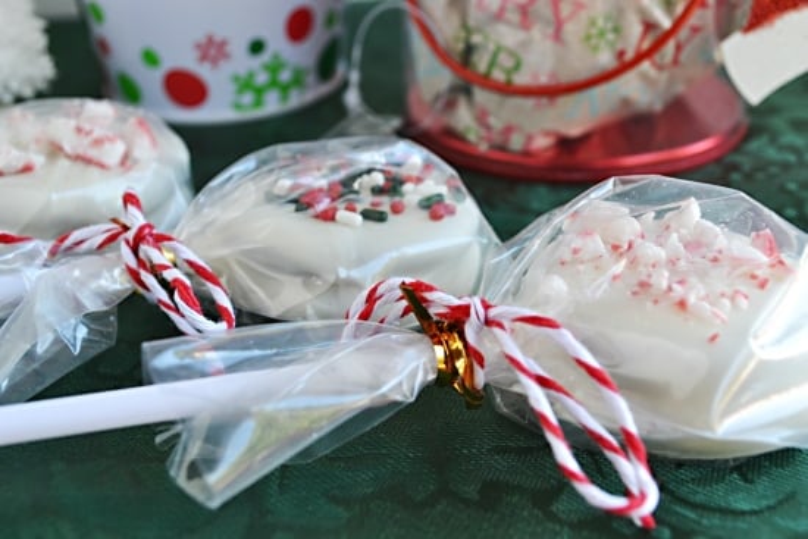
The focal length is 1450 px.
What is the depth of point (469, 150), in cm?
32.9
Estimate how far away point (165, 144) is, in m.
0.297
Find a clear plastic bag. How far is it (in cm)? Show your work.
Position in the image: (335, 225)
Opposite edges: (177, 234), (482, 216)
Span in pixels = √((482 - 177)² + (234 - 216)²) = 306 px
Physical span ≈ 5.6 cm
Distance from the camera = focal length × physical span / span in pixels = 1450 × 5.6 / 306 = 26.5 cm
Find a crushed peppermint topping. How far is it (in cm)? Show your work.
Position in the image: (664, 259)
Opposite edges: (553, 247), (788, 273)
Span in pixels = √((788 - 553)² + (273 - 247)²) = 236 px
Physical span ≈ 3.8 cm
Distance from the camera = focal length × physical span / span in pixels = 1450 × 3.8 / 236 = 23.3 cm
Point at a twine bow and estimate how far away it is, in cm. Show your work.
Position in the image: (535, 385)
Opposite edges: (388, 279), (658, 491)
Span in pixels = √((658 - 388)² + (491 - 279)²) = 343 px
Physical span ≈ 5.2 cm
Distance from the camera = focal length × physical span / span in pixels = 1450 × 5.2 / 343 = 22.0 cm
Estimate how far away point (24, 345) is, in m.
0.248
